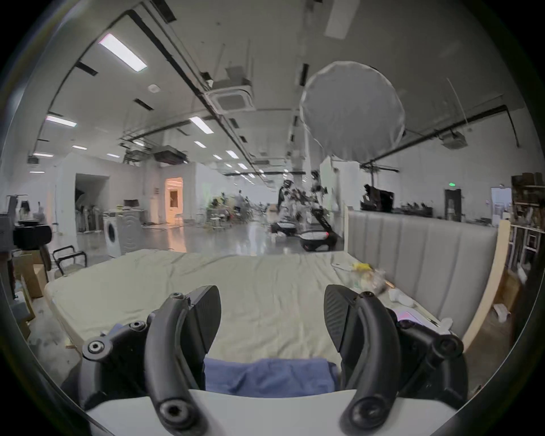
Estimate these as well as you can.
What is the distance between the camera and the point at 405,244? roughly 1.8 feet
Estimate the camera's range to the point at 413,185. roughly 21.6 feet
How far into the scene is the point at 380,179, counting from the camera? roughly 24.1 feet
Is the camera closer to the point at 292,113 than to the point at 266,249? no
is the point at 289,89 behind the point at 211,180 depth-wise no
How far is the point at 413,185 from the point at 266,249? roughly 29.5 feet
